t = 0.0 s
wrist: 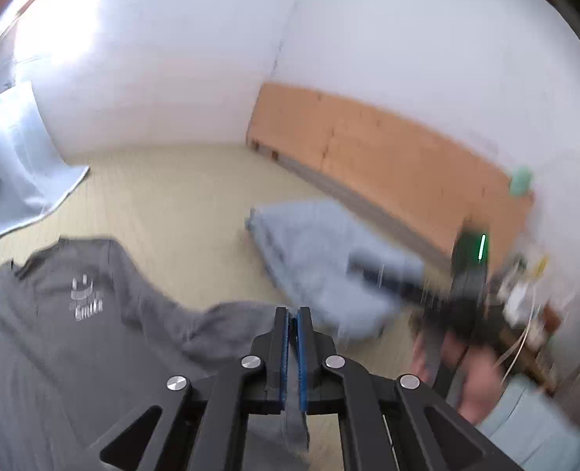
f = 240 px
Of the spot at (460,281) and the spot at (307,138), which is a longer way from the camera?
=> The spot at (307,138).
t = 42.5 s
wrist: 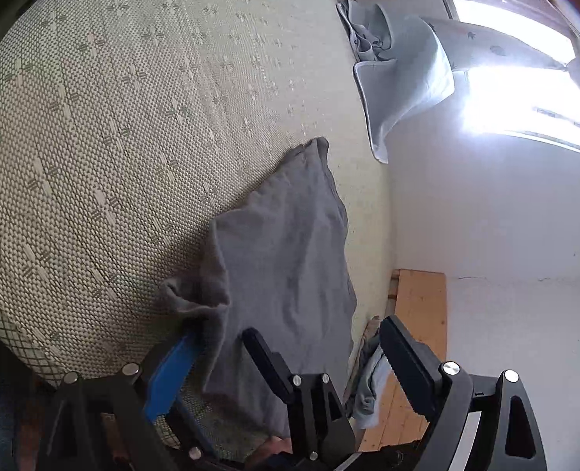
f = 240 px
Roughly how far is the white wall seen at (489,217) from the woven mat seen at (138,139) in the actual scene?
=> 61.7 inches.
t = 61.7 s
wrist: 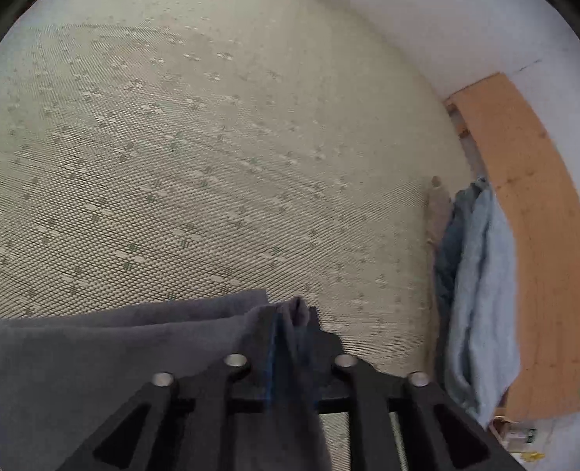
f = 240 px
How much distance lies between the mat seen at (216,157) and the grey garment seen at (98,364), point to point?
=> 6.0 inches.
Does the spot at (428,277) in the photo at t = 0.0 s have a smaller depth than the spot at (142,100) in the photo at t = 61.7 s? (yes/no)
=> No.
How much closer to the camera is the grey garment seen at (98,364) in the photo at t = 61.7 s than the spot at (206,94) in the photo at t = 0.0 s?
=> 39.7 inches.
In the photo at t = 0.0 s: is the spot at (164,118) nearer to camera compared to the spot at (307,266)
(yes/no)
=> No.
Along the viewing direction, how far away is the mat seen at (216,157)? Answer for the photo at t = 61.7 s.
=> 6.5 inches.
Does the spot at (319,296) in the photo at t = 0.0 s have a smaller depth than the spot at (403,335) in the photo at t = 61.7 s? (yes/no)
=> No.
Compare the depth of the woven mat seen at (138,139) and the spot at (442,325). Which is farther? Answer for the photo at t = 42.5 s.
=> The spot at (442,325).
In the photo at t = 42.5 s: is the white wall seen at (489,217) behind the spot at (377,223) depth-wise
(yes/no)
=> Yes.
